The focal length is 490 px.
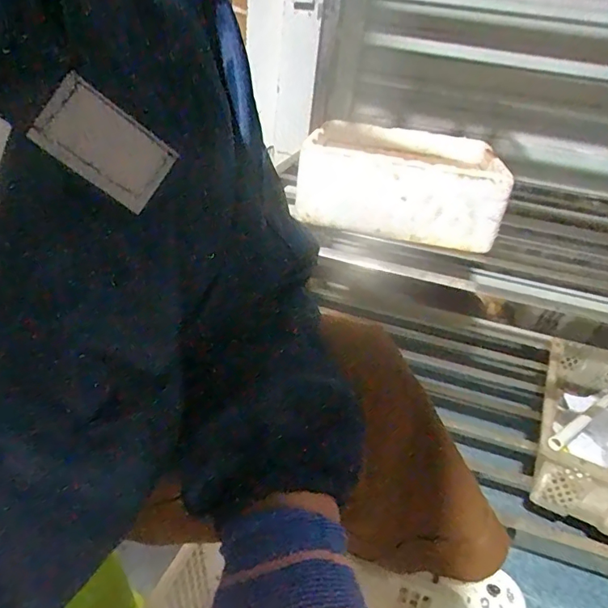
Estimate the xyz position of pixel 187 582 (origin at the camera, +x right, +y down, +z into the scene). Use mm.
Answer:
(-147, 349, 619)

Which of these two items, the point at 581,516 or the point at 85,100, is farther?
the point at 581,516

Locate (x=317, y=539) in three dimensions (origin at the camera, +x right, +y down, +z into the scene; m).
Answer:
(0.007, 0.115, 0.241)

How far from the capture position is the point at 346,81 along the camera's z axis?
1.201m

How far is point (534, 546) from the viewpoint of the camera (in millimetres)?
800

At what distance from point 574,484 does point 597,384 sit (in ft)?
1.373

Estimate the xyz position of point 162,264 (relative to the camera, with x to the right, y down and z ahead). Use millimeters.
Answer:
(-74, -21, 258)

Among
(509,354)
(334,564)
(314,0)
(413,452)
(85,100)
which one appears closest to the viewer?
(85,100)

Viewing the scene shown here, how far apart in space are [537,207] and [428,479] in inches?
29.32

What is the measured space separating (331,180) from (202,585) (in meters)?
0.595

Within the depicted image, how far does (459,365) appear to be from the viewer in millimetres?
1193

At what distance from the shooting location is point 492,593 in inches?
27.69

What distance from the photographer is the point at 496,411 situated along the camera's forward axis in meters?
1.108

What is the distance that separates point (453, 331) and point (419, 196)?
29.45 inches

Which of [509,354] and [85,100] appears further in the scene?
[509,354]

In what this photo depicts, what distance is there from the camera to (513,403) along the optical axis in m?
1.102

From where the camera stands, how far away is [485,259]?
691 millimetres

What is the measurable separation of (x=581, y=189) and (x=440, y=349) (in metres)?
0.495

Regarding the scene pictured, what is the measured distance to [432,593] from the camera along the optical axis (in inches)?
23.34

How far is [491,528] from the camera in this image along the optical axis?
0.497 metres

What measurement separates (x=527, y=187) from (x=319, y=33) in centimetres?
57.8

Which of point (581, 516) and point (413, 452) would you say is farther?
point (581, 516)

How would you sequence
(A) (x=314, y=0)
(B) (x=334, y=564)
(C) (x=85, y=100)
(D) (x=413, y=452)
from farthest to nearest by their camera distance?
(A) (x=314, y=0), (D) (x=413, y=452), (B) (x=334, y=564), (C) (x=85, y=100)
